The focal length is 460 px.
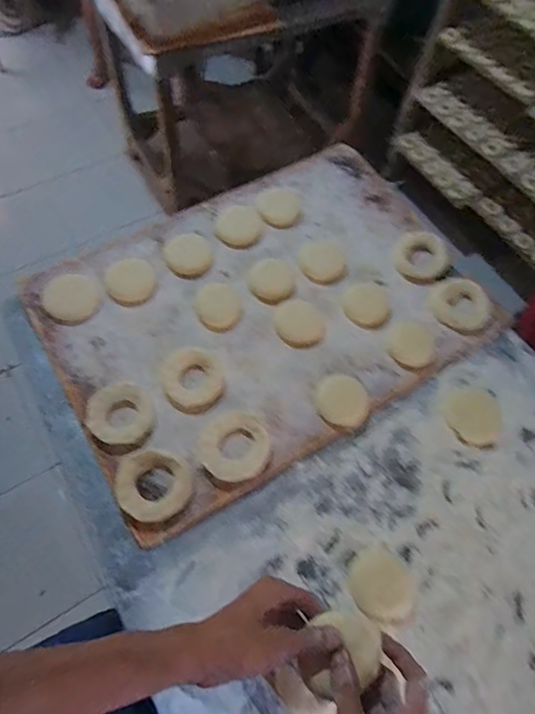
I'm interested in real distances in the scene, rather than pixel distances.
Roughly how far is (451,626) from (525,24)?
66.66 inches

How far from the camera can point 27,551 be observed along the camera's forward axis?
146.6 centimetres

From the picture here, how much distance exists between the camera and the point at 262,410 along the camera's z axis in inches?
23.11

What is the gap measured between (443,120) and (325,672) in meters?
1.945

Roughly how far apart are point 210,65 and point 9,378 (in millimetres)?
1695

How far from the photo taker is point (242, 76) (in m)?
2.316

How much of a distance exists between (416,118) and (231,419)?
5.867 feet

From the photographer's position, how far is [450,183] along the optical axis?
73.92 inches

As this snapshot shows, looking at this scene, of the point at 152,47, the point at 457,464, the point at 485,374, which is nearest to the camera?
the point at 457,464

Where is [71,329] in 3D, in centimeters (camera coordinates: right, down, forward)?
(-26.9, -3.7, 62.5)

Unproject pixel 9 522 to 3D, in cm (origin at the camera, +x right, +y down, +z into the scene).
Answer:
(-80.3, 51.4, 142.0)

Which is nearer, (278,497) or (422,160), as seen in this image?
(278,497)

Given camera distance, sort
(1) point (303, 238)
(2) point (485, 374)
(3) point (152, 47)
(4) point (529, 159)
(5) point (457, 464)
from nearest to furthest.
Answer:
(5) point (457, 464)
(2) point (485, 374)
(1) point (303, 238)
(3) point (152, 47)
(4) point (529, 159)

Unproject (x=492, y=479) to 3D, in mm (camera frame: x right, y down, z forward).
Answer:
(278, 152, 564)

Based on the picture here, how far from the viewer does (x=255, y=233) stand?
71.2 cm

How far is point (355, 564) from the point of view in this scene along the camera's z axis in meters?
0.519

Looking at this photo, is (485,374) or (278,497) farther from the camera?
(485,374)

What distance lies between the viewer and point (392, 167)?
203.7 centimetres

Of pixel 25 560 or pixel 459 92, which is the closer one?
pixel 25 560

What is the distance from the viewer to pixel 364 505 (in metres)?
0.551

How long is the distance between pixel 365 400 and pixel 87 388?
0.362 metres

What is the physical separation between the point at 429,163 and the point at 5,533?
2.068 meters

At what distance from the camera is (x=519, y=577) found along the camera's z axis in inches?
20.41
